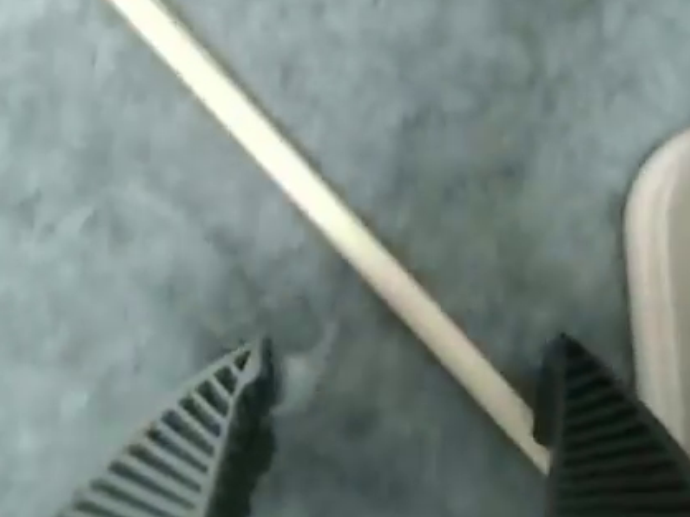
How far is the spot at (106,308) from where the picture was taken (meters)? around 0.132 m
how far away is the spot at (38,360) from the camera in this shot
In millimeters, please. around 131 mm
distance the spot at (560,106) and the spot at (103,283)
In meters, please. around 0.089 m
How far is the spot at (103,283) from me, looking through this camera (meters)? around 0.132 m
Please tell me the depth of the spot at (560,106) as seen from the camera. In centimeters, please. around 13.8 cm
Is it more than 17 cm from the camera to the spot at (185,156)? no
